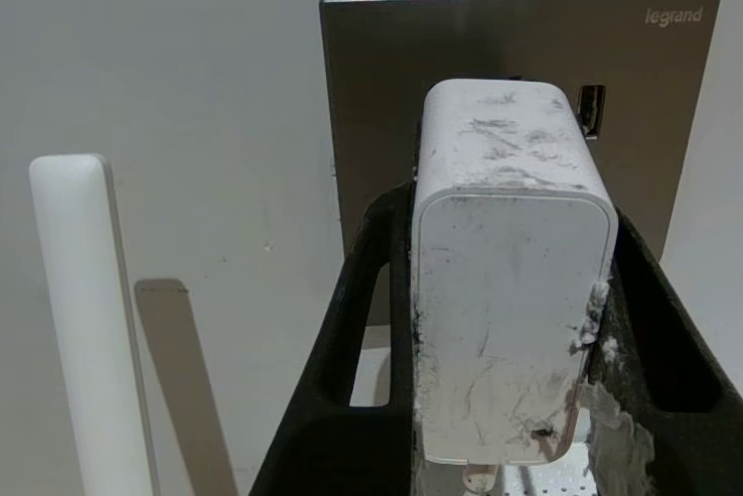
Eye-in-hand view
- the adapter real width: 0.031 metres
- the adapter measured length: 0.073 metres
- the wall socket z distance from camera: 0.146 metres
